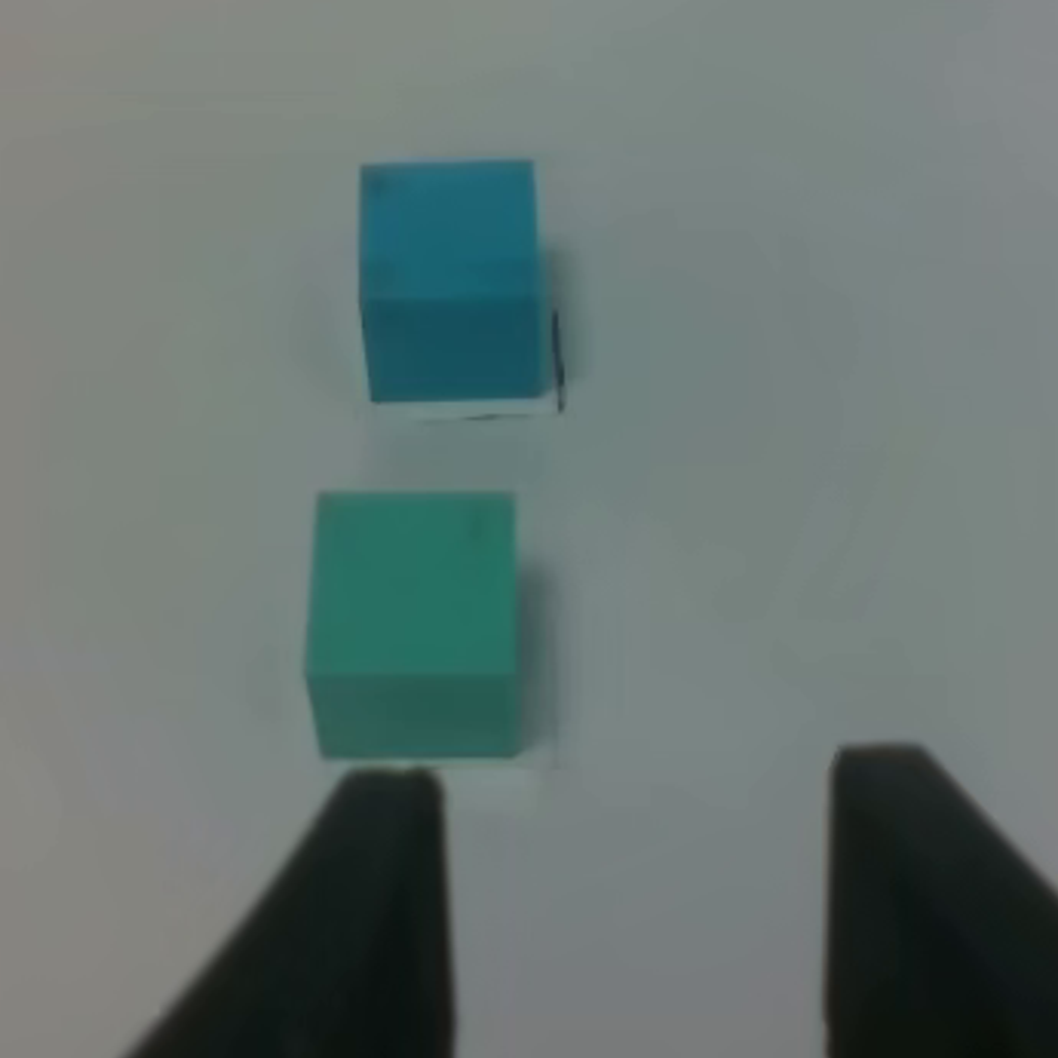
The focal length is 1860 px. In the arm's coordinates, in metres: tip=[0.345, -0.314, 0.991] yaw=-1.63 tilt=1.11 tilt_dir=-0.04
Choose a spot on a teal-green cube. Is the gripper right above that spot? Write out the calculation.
Teal-green cube: pixel (415, 624)
Spot straight below the gripper: below the picture
Gap right in the picture ≈ -0.028 m
Gap up in the picture ≈ 0.145 m
Picture right, in the arm's axes = (cos(yaw), sin(yaw)) = (cos(-1.63), sin(-1.63)) = (-0.059, -0.998)
Picture up, in the arm's axes = (-sin(yaw), cos(yaw)) = (0.998, -0.059)
Move = gap right × picture right + gap up × picture up = -0.028 × (-0.059, -0.998) + 0.145 × (0.998, -0.059) = (0.146, 0.019) m
Goal = tip + move = (0.345, -0.314) + (0.146, 0.019) = (0.491, -0.295) m
Length of the move = √(0.146² + 0.019²) = 0.147 m
Lined up (within 0.02 m)? 0.147 ≥ 0.02, so no
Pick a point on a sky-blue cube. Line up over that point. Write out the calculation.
Sky-blue cube: pixel (452, 277)
Spot straight below the gripper: below the picture
Gap right in the picture ≈ -0.022 m
Gap up in the picture ≈ 0.230 m
Picture right, in the arm's axes = (cos(yaw), sin(yaw)) = (cos(-1.63), sin(-1.63)) = (-0.059, -0.998)
Picture up, in the arm's axes = (-sin(yaw), cos(yaw)) = (0.998, -0.059)
Move = gap right × picture right + gap up × picture up = -0.022 × (-0.059, -0.998) + 0.230 × (0.998, -0.059) = (0.231, 0.008) m
Goal = tip + move = (0.345, -0.314) + (0.231, 0.008) = (0.576, -0.306) m
Length of the move = √(0.231² + 0.008²) = 0.231 m
Lined up to begin with (within 0.02 m)? 0.231 ≥ 0.02, so no
